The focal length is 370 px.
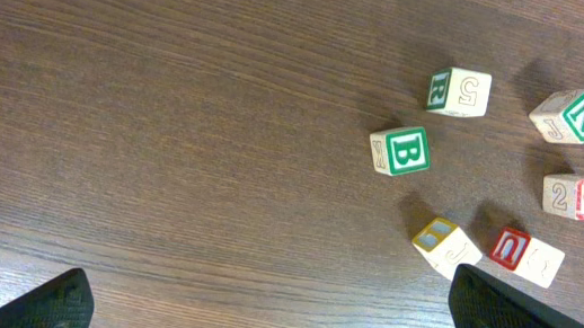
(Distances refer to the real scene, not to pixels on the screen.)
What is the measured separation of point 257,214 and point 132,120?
4.61 inches

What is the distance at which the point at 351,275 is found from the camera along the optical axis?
0.295 m

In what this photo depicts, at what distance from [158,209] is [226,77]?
0.111m

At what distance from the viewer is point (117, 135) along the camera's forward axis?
26.3 cm

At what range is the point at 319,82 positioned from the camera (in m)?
0.279

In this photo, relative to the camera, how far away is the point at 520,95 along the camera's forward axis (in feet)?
0.987

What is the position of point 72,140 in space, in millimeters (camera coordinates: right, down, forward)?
(-161, -17, 259)

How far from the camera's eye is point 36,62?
9.89 inches

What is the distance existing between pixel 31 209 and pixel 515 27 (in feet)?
1.306

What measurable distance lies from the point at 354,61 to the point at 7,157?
26.6 centimetres

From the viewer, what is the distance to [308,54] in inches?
10.87

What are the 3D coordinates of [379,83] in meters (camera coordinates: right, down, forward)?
(0.067, -0.062, 0.285)

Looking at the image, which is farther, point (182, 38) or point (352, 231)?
point (352, 231)

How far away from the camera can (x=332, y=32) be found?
0.277 m

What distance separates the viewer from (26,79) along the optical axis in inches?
9.89

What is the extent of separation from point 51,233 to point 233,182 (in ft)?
0.462

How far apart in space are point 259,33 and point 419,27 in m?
0.124

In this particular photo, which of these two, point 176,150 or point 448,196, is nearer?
point 176,150

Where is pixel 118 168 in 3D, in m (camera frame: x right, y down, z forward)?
(-0.128, 0.003, 0.265)

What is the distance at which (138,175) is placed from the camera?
0.267 m

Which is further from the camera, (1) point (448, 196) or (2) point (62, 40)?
(1) point (448, 196)
